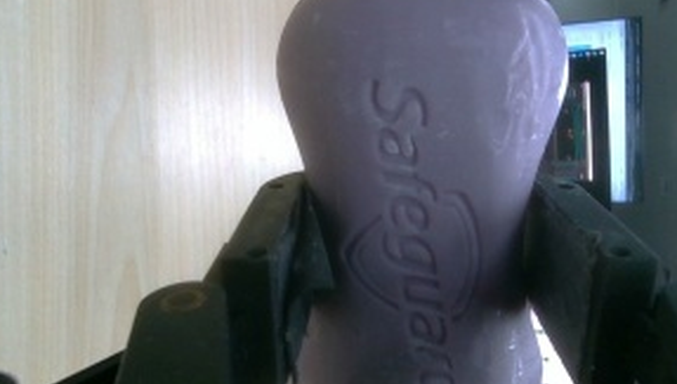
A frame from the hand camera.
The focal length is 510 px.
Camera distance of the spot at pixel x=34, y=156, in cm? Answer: 19.8 centimetres, roughly.
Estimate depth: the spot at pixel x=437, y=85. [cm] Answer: Around 6.8 centimetres.
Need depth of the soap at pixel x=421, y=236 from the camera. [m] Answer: It's 0.074 metres away.
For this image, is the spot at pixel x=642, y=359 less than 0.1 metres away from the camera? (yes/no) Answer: yes
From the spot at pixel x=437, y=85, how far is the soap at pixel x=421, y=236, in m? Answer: Approximately 0.022 metres.
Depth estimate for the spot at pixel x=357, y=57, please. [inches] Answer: Its depth is about 2.7 inches.
